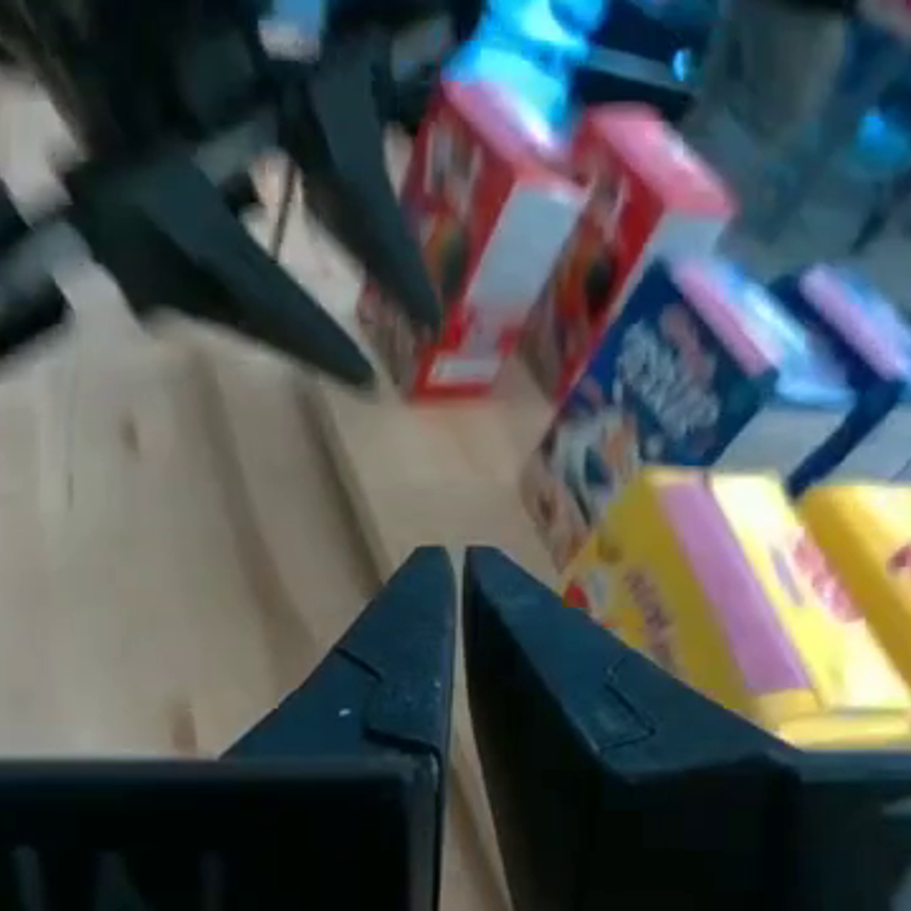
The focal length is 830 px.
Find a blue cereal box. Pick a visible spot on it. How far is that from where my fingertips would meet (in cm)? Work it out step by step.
Where the fingertips would meet: pixel (476, 591), depth: about 10.9 cm
Blue cereal box: pixel (712, 390), depth: about 26.2 cm
Forward = object depth - fingertip depth = 26.2 - 10.9 = 15.3 cm
Right of the fingertips: about 9.0 cm
Down from the fingertips: about -3.8 cm
Straight-line distance = sqrt(forward^2 + right^2 + down^2) = sqrt(15.3^2 + 9.0^2 + (-3.8)^2) = 18.2 cm
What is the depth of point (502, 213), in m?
0.315
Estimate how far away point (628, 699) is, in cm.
6.6
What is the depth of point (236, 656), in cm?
31.4
